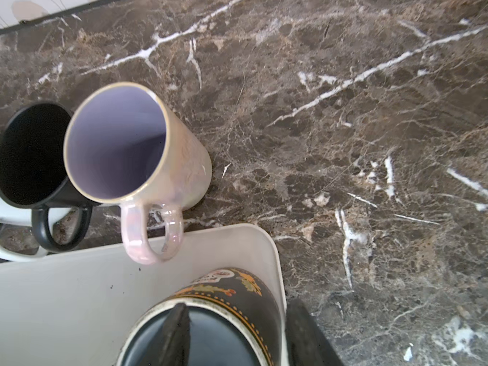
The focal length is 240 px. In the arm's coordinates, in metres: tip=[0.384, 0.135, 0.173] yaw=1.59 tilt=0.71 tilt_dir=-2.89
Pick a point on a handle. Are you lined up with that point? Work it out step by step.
Handle: at (134, 213)
Spot straight below the gripper: (266, 264)
Error right in the image ≈ -0.090 m
Error up in the image ≈ 0.043 m
Image right, in the arm's axes = (cos(yaw), sin(yaw)) = (cos(1.59), sin(1.59)) = (-0.019, 1.000)
Image up, in the arm's axes = (-sin(yaw), cos(yaw)) = (-1.000, -0.019)
Move = error right × image right + error up × image up = -0.090 × (-0.019, 1.000) + 0.043 × (-1.000, -0.019) = (-0.041, -0.091) m
Goal = tip + move = (0.384, 0.135) + (-0.041, -0.091) = (0.343, 0.044) m
Length of the move = √((-0.041)² + (-0.091)²) = 0.100 m
Lined up (within 0.02 m)? 0.100 ≥ 0.02, so no
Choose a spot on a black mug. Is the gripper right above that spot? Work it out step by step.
Black mug: at (33, 183)
Spot straight below the gripper: (266, 264)
Error right in the image ≈ -0.218 m
Error up in the image ≈ 0.074 m
Image right, in the arm's axes = (cos(yaw), sin(yaw)) = (cos(1.59), sin(1.59)) = (-0.019, 1.000)
Image up, in the arm's axes = (-sin(yaw), cos(yaw)) = (-1.000, -0.019)
Move = error right × image right + error up × image up = -0.218 × (-0.019, 1.000) + 0.074 × (-1.000, -0.019) = (-0.070, -0.219) m
Goal = tip + move = (0.384, 0.135) + (-0.070, -0.219) = (0.314, -0.084) m
Length of the move = √((-0.070)² + (-0.219)²) = 0.230 m
Lined up (within 0.02 m)? 0.230 ≥ 0.02, so no
